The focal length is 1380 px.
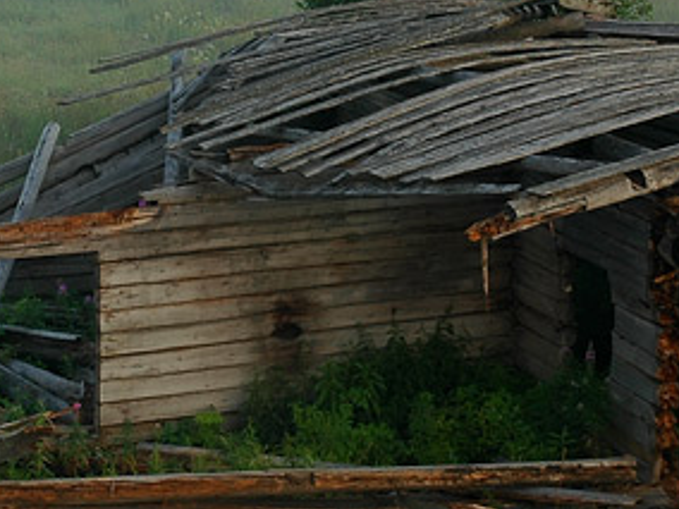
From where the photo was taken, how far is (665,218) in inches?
334

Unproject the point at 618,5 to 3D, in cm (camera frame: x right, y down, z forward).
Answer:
(316, -286, 1619)

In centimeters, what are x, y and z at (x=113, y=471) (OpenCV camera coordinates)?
(-142, 137, 874)

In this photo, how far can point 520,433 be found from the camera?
919cm

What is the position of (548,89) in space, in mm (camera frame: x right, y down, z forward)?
(1392, -1116, 9501)

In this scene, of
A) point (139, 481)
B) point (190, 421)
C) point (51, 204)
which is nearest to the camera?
point (139, 481)

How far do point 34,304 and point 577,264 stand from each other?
454cm

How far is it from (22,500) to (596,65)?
518 cm

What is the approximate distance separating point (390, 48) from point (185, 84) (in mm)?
2357

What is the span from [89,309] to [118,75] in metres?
12.2

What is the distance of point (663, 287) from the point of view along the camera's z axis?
8690 mm

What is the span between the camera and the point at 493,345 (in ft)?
34.5

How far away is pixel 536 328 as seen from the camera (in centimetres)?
1021

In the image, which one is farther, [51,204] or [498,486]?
[51,204]

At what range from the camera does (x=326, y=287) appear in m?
9.89

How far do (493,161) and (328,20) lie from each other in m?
6.27

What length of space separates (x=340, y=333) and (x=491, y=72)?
7.24ft

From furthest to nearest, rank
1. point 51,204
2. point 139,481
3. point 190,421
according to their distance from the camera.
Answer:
point 51,204 → point 190,421 → point 139,481

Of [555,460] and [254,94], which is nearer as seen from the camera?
[555,460]

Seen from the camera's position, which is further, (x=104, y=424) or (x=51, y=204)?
(x=51, y=204)

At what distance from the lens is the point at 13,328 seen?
10.7 m

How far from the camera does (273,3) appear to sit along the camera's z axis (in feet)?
92.6

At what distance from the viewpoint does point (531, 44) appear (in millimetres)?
11258
